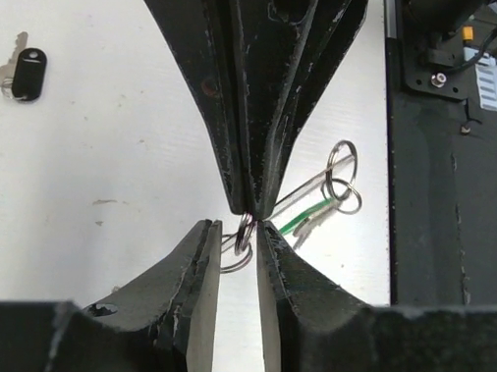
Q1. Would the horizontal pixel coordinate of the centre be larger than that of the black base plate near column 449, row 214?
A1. no

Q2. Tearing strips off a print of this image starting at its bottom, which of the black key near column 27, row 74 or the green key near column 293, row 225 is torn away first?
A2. the green key

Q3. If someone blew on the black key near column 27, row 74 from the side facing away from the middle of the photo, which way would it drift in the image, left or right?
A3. right

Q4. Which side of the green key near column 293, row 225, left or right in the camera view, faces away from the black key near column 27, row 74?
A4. right

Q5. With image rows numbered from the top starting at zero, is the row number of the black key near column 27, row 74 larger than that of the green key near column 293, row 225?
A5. no

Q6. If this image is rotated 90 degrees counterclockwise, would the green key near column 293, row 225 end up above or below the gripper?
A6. above

